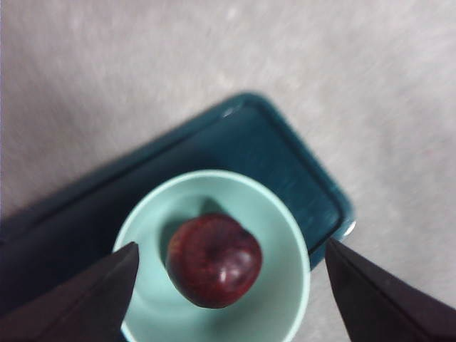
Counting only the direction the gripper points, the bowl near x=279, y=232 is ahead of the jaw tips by 92 millimetres.
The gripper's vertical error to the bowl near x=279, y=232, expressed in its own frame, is 49 millimetres down.
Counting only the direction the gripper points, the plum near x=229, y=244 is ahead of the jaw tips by 66 millimetres.
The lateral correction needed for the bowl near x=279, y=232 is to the right.
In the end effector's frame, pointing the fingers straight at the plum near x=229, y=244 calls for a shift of 3 millimetres to the left and 42 millimetres down.
